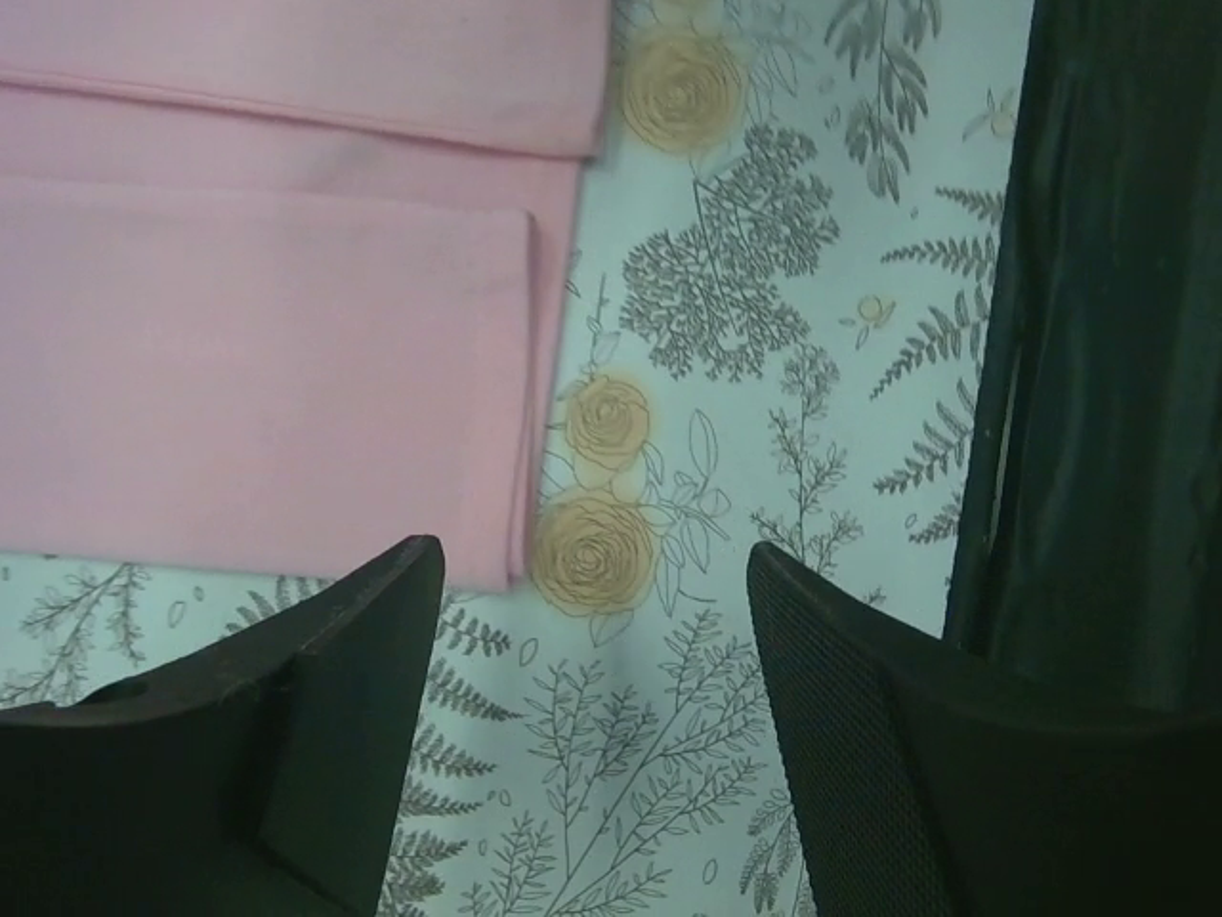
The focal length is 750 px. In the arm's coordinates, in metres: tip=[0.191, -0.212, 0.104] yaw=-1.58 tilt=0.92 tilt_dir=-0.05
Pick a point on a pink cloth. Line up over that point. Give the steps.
Pink cloth: at (100, 132)
Going straight down, the gripper lands at: (580, 534)
Gap right in the image ≈ -0.148 m
Gap up in the image ≈ 0.124 m
Image right, in the arm's axes = (cos(yaw), sin(yaw)) = (cos(-1.58), sin(-1.58)) = (-0.009, -1.000)
Image up, in the arm's axes = (-sin(yaw), cos(yaw)) = (1.000, -0.009)
Move = gap right × image right + gap up × image up = -0.148 × (-0.009, -1.000) + 0.124 × (1.000, -0.009) = (0.125, 0.147) m
Goal = tip + move = (0.191, -0.212) + (0.125, 0.147) = (0.316, -0.065) m
Length of the move = √(0.125² + 0.147²) = 0.193 m
Lined up before moving (within 0.02 m)? 0.193 ≥ 0.02, so no
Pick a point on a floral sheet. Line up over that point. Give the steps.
Floral sheet: at (787, 253)
Going straight down, the gripper lands at: (580, 534)
Gap right in the image ≈ 0.064 m
Gap up in the image ≈ 0.089 m
Image right, in the arm's axes = (cos(yaw), sin(yaw)) = (cos(-1.58), sin(-1.58)) = (-0.009, -1.000)
Image up, in the arm's axes = (-sin(yaw), cos(yaw)) = (1.000, -0.009)
Move = gap right × image right + gap up × image up = 0.064 × (-0.009, -1.000) + 0.089 × (1.000, -0.009) = (0.088, -0.065) m
Goal = tip + move = (0.191, -0.212) + (0.088, -0.065) = (0.279, -0.277) m
Length of the move = √(0.088² + (-0.065)²) = 0.109 m
Lined up before moving (within 0.02 m)? 0.109 ≥ 0.02, so no
